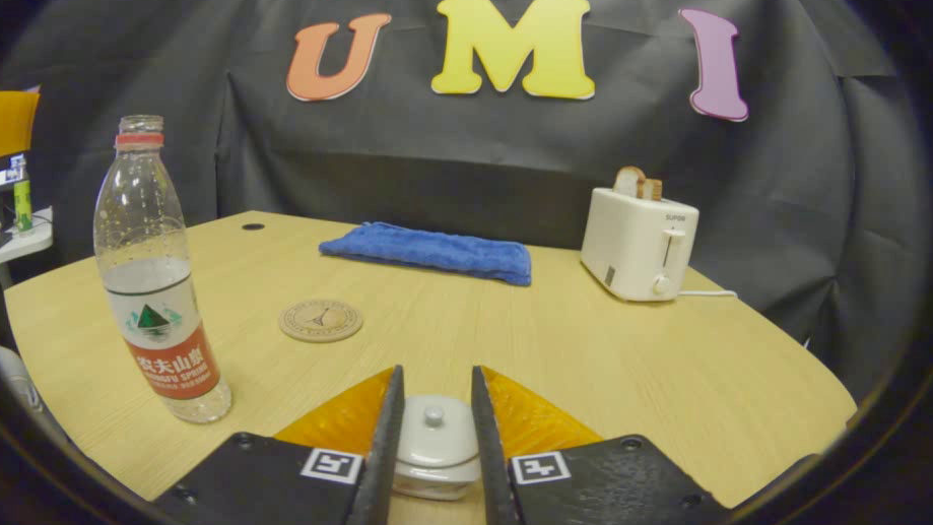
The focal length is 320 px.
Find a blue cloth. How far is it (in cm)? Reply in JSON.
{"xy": [488, 259], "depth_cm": 49.5}
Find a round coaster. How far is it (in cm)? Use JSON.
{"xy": [322, 320], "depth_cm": 30.2}
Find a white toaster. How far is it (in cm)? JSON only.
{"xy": [638, 244], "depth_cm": 38.6}
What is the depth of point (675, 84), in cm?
45.5
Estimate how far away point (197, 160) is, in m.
0.70
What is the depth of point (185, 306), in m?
0.13
